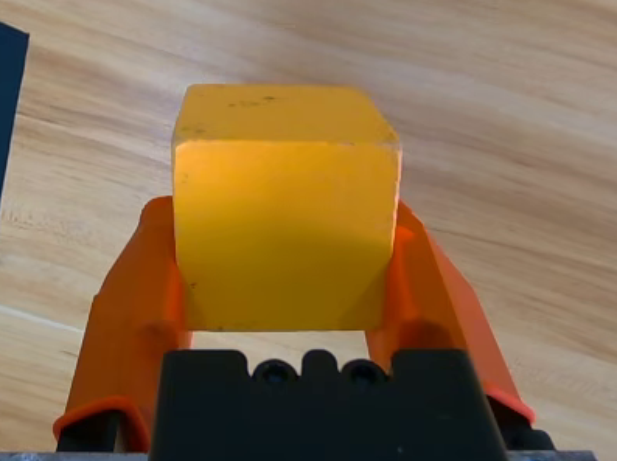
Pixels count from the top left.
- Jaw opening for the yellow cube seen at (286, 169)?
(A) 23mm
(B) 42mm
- (B) 42mm
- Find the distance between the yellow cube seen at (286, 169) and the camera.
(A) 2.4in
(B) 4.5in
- (B) 4.5in
